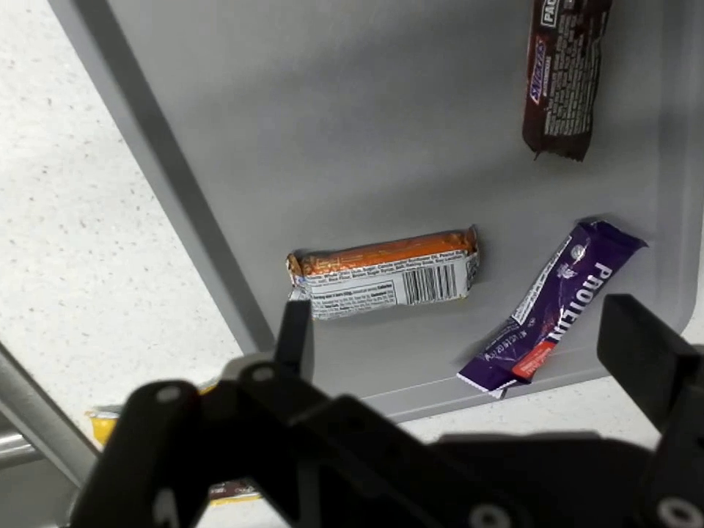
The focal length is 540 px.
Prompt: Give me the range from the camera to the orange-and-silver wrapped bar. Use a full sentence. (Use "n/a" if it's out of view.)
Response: The orange-and-silver wrapped bar sits 32.4 cm from the camera.

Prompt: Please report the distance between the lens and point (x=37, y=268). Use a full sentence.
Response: From where the picture was taken, point (x=37, y=268) is about 34.8 cm away.

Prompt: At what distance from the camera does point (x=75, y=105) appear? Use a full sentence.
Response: The image puts point (x=75, y=105) at a depth of 29.1 cm.

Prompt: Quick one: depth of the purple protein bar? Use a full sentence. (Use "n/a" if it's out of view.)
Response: The camera is separated from the purple protein bar by 34.7 cm.

